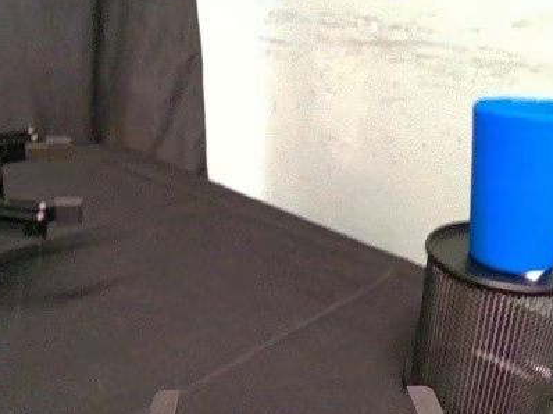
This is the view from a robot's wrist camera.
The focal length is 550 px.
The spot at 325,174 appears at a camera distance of 37.9 inches.
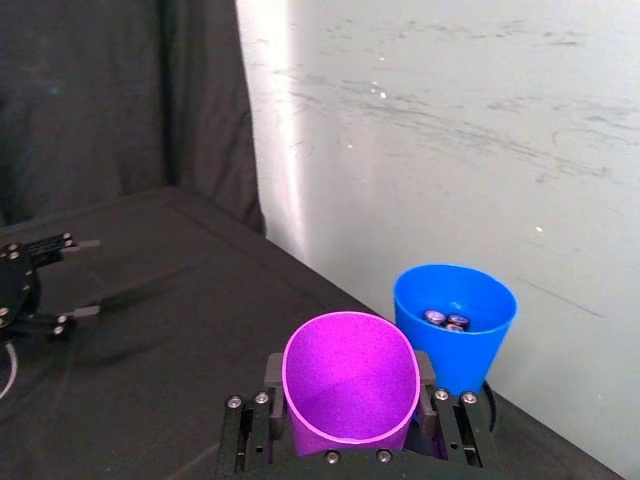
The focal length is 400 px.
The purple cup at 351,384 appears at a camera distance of 6.9 inches.
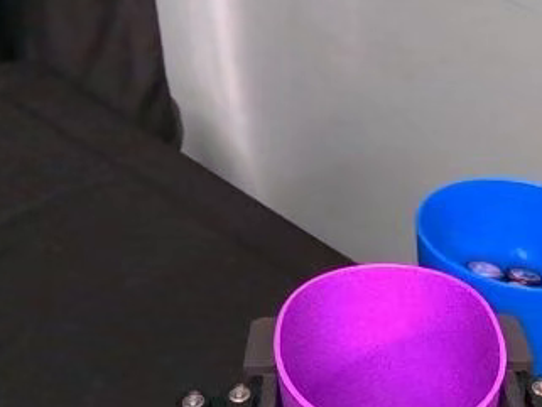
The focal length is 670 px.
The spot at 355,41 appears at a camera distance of 30.5 inches.
